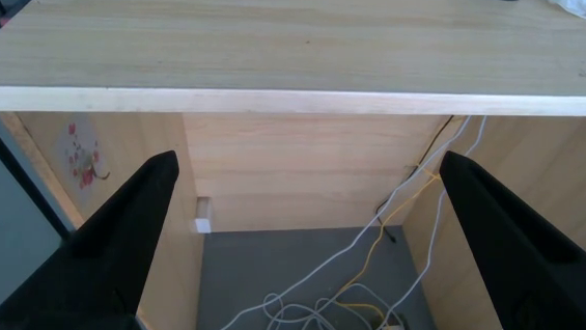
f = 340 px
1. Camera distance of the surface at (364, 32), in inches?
approximately 12.0 in
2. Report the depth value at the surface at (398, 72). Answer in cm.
approximately 26.7 cm
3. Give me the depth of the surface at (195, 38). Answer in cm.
approximately 28.0 cm
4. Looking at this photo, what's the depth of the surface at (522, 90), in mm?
approximately 270 mm
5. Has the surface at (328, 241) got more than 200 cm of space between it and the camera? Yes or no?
no
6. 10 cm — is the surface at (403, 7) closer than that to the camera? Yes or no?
no
